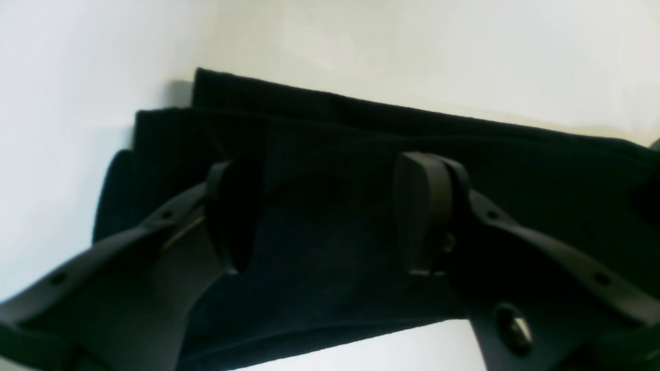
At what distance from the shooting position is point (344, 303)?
135 mm

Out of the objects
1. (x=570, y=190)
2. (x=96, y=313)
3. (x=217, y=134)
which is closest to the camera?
(x=96, y=313)

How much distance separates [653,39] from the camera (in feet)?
0.768

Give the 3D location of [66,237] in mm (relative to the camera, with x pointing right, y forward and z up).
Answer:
(-123, 126, -23)

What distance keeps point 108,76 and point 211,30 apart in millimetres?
55

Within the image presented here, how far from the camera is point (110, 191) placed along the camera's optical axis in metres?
0.122

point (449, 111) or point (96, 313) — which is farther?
point (449, 111)

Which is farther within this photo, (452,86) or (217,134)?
(452,86)

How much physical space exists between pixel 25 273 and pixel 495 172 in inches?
9.35

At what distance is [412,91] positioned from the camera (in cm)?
17.0

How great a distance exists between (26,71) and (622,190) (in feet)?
1.109

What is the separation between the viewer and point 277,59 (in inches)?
6.09

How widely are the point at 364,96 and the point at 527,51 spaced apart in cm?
13.0

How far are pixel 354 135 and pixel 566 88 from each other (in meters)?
0.175

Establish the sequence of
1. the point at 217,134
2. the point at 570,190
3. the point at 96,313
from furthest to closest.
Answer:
the point at 570,190 → the point at 217,134 → the point at 96,313

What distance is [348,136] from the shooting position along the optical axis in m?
0.139

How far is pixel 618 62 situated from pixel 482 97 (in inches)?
5.50

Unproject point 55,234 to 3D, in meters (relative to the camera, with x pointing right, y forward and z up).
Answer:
(-0.127, 0.125, -0.021)

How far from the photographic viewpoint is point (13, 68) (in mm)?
127

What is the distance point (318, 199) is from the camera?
0.134 meters

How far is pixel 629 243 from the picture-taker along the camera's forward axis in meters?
0.176

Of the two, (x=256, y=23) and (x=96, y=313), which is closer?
(x=96, y=313)

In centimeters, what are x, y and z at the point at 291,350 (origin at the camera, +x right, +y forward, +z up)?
(-2.1, 13.1, -7.6)
